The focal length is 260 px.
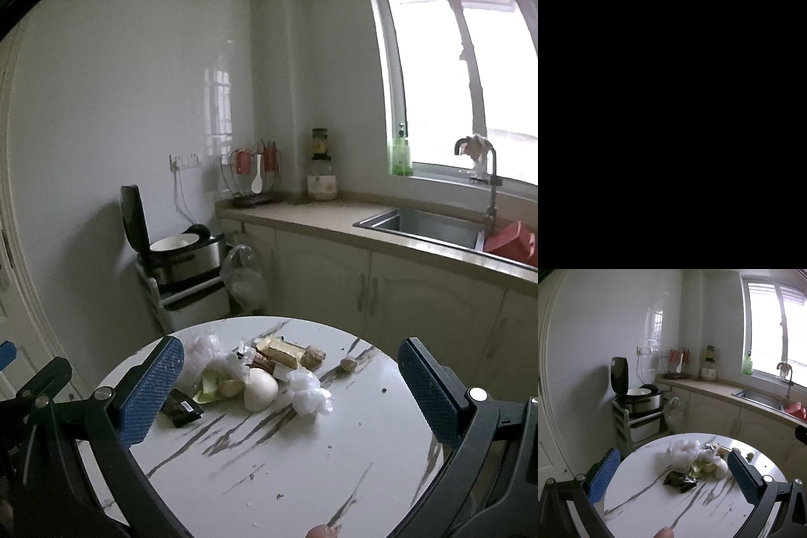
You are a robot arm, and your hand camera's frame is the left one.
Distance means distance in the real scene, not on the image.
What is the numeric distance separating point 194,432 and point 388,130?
4.355ft

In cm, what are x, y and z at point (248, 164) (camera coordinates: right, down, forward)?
(-10.5, -50.7, 116.8)

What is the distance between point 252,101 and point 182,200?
2.307 feet

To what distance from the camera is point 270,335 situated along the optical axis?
1.590 feet

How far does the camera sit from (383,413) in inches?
11.33

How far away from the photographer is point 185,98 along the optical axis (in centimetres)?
99.5

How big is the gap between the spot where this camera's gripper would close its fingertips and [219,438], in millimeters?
258

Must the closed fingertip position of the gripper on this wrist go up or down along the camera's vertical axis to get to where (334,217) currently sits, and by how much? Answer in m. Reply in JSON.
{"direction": "up", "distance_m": 0.233}

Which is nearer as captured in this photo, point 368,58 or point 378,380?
point 378,380

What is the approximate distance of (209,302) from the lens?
3.478 feet

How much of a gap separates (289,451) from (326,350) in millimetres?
204

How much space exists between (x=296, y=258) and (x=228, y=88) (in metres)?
1.010

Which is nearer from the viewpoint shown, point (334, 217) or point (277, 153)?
point (334, 217)

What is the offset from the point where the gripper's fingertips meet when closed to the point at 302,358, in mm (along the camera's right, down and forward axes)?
(44, 116, 282)

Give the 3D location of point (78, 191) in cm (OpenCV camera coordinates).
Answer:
(-79.9, -31.8, 81.0)

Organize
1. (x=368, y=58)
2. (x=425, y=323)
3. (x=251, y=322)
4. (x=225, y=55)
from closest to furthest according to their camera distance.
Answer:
1. (x=251, y=322)
2. (x=425, y=323)
3. (x=368, y=58)
4. (x=225, y=55)

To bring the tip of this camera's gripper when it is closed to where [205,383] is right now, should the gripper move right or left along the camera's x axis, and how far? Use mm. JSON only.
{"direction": "left", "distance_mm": 110}

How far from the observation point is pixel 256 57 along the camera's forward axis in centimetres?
112.5

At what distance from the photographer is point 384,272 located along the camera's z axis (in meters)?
0.690

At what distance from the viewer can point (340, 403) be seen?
31.8 cm

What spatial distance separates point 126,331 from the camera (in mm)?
1085

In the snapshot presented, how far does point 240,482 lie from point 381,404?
0.220 m

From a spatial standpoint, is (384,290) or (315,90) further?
(315,90)

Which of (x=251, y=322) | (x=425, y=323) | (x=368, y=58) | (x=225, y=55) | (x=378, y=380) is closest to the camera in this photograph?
(x=378, y=380)

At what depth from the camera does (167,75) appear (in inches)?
35.07

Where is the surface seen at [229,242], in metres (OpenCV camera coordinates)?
(-0.190, -0.124, 1.196)

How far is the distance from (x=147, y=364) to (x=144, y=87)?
1.267m
